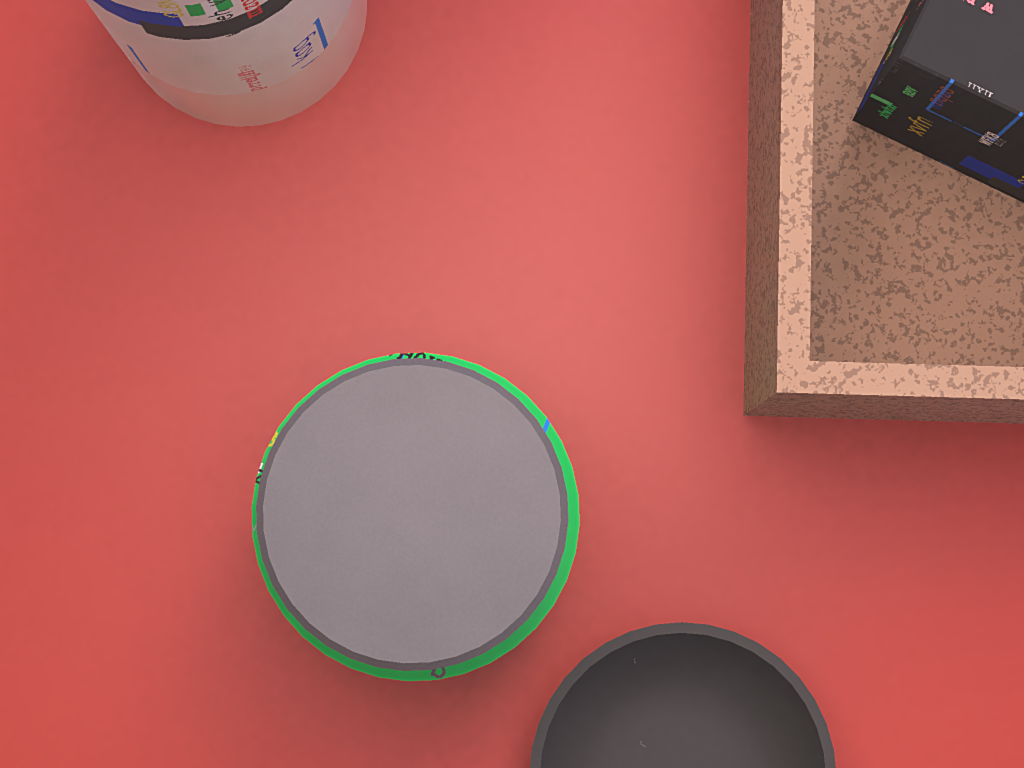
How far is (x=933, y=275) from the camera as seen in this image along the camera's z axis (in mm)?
600

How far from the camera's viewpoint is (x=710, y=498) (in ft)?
1.956

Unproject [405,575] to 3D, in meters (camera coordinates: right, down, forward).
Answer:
(-0.027, 0.048, 0.500)

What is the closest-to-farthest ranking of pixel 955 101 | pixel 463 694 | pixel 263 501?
pixel 263 501 → pixel 955 101 → pixel 463 694

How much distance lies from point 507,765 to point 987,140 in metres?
0.227

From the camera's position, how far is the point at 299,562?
50.0 cm

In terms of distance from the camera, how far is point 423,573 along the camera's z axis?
19.69 inches

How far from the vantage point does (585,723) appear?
581 mm

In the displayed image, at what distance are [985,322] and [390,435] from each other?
200 mm

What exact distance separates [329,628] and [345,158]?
0.168m

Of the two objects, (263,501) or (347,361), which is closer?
(263,501)

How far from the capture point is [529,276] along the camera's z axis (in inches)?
23.73

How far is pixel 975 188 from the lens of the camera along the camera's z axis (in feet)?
1.977

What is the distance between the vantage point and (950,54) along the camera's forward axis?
53.1 cm

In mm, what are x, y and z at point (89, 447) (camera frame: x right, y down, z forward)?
(-126, 19, 598)

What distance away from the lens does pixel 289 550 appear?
501mm

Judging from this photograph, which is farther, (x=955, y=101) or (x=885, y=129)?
(x=885, y=129)

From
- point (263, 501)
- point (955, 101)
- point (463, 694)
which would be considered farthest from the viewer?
point (463, 694)

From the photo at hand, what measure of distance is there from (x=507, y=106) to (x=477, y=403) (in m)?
0.137

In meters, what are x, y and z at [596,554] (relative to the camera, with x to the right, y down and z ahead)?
(0.025, 0.051, 0.595)

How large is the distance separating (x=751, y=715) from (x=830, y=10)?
0.214 meters

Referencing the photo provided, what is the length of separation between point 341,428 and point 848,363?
134 millimetres

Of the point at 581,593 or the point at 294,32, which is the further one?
the point at 581,593
